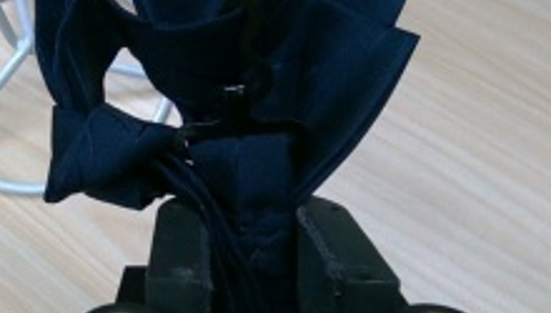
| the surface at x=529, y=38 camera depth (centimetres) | 32.4 |
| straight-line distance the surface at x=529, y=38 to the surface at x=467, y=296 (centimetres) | 15.3 |
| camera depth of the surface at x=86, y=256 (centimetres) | 24.5 |
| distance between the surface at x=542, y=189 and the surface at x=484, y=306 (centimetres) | 6.9 |
